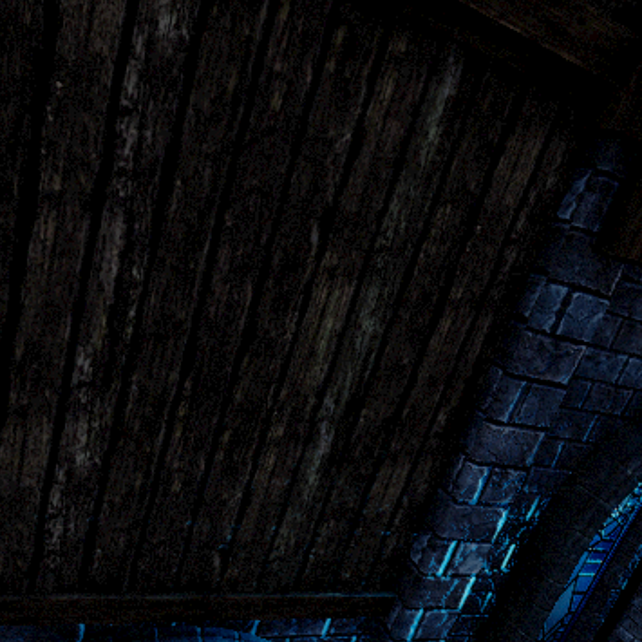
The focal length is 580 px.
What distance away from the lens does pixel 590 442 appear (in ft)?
11.5

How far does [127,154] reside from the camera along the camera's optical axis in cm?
209

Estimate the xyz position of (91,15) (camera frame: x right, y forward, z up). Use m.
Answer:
(-0.74, 1.95, 0.95)

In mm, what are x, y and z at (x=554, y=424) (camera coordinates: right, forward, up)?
(1286, 3327, -603)

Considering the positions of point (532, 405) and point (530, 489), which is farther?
point (530, 489)

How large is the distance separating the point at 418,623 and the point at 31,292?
2792 millimetres

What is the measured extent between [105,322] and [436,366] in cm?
161

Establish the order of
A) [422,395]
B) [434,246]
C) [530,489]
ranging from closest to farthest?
1. [434,246]
2. [422,395]
3. [530,489]

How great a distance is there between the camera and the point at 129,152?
6.87 ft

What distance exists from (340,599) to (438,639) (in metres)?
0.78

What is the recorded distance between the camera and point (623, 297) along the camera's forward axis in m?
3.24

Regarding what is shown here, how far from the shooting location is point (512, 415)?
307 centimetres

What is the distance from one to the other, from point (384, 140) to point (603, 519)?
242 cm

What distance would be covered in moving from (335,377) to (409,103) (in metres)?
1.16

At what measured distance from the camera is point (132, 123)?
2079 mm

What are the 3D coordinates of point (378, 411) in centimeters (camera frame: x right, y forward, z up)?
(28, 288, -47)

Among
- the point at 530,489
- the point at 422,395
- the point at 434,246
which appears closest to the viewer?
the point at 434,246

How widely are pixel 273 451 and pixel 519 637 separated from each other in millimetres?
2105

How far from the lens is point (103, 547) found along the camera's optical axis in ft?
7.99

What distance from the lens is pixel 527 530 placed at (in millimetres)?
3523

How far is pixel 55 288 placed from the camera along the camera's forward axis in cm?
209
